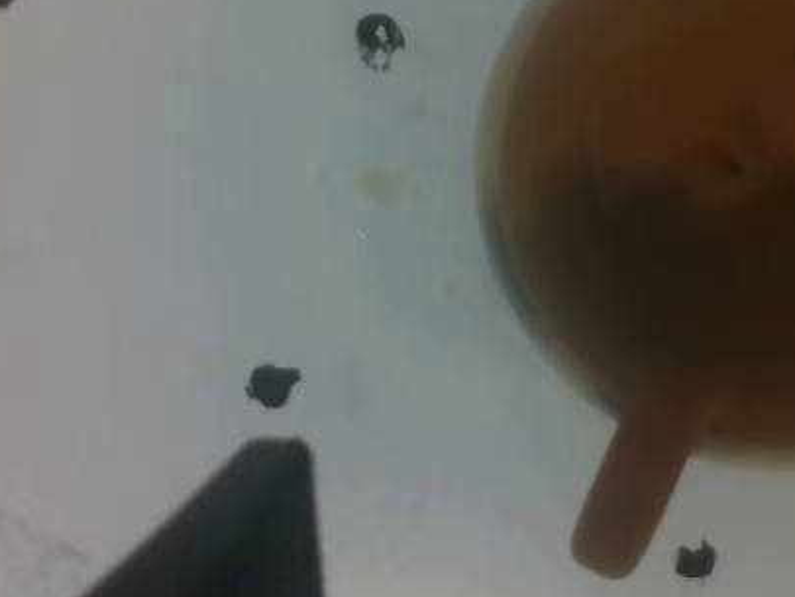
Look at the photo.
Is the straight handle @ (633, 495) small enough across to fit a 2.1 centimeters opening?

Yes

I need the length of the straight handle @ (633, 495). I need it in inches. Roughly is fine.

1

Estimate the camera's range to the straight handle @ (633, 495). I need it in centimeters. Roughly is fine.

17

